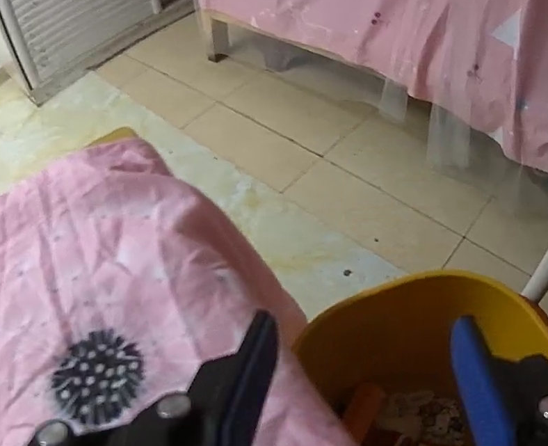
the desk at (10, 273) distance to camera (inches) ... 9.1
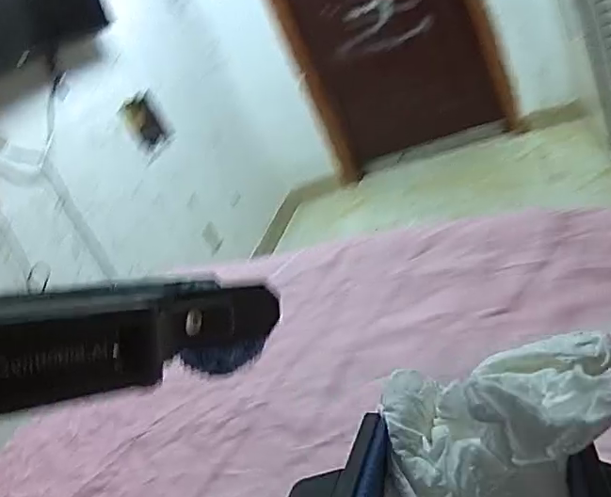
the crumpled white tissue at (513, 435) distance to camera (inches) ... 3.5
